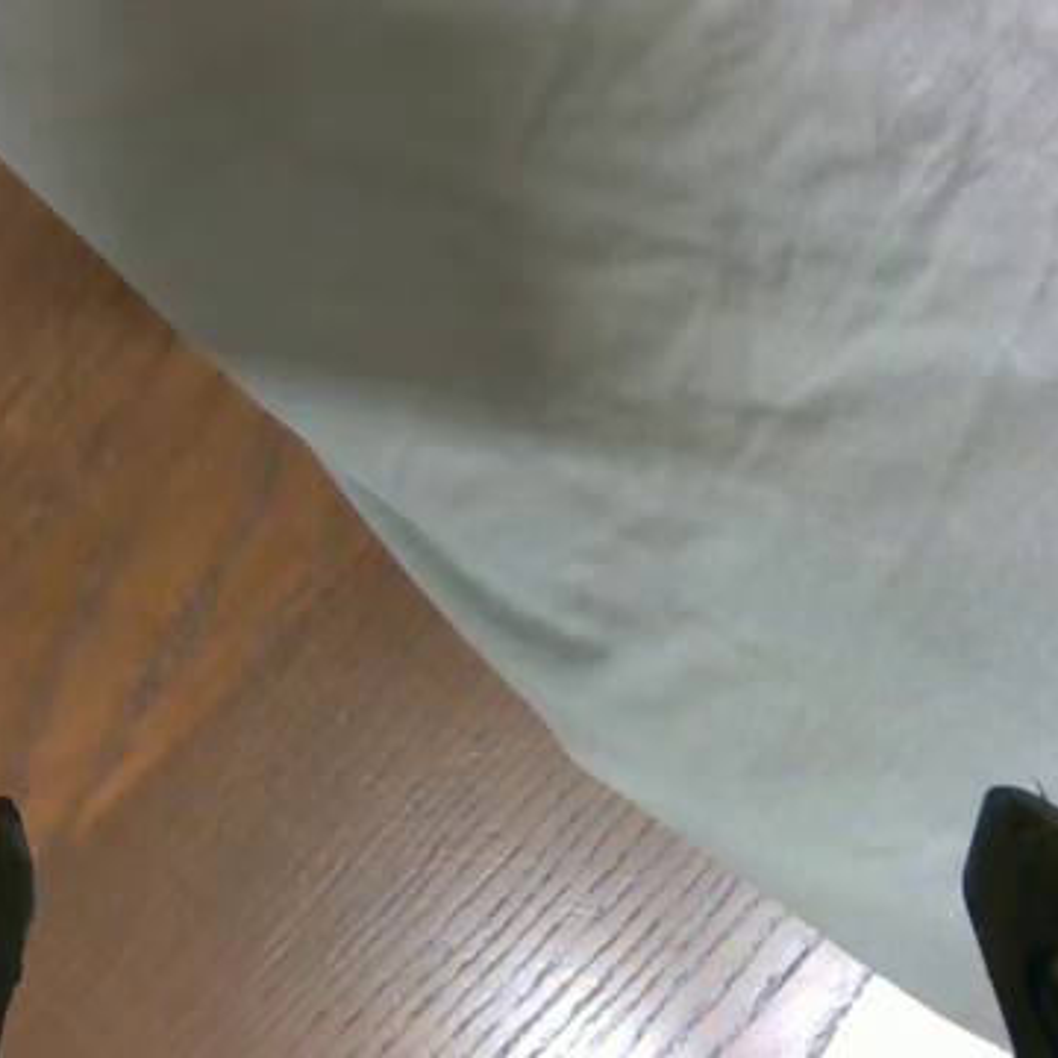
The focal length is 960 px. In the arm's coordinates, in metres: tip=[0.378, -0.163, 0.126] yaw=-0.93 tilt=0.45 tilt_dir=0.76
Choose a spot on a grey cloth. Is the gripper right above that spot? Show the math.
Grey cloth: at (836, 339)
Where the gripper would land: (521, 701)
Offset right in the picture ~ 0.062 m
Offset up in the picture ~ 0.073 m
Picture right, in the arm's axes = (cos(yaw), sin(yaw)) = (cos(-0.93), sin(-0.93)) = (0.598, -0.802)
Picture up, in the arm's axes = (-sin(yaw), cos(yaw)) = (0.802, 0.598)
Move = offset right * picture right + offset up * picture up = 0.062 * (0.598, -0.802) + 0.073 * (0.802, 0.598) = (0.096, -0.006) m
New position = tip + move = (0.378, -0.163) + (0.096, -0.006) = (0.474, -0.169) m
Distance to move = sqrt(0.096**2 + (-0.006)**2) = 0.096 m
Lined up (within 0.02 m)? 0.096 >= 0.02, so no
